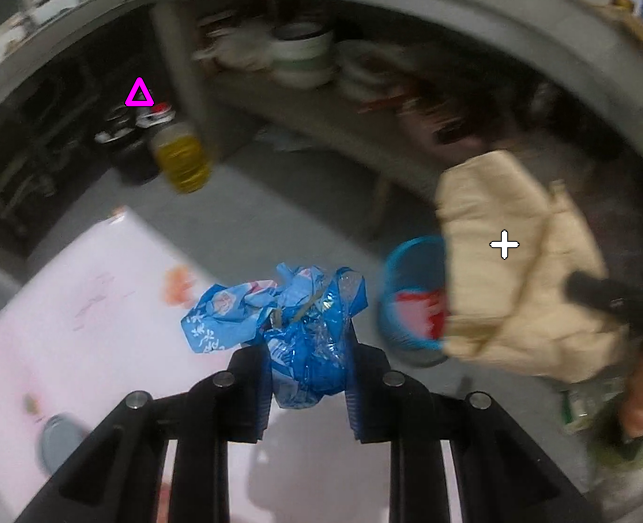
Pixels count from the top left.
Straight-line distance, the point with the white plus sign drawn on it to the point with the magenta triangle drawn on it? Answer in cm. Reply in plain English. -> They're about 145.6 centimetres apart.
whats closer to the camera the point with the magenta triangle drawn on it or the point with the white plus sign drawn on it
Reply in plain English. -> The point with the white plus sign drawn on it is closer.
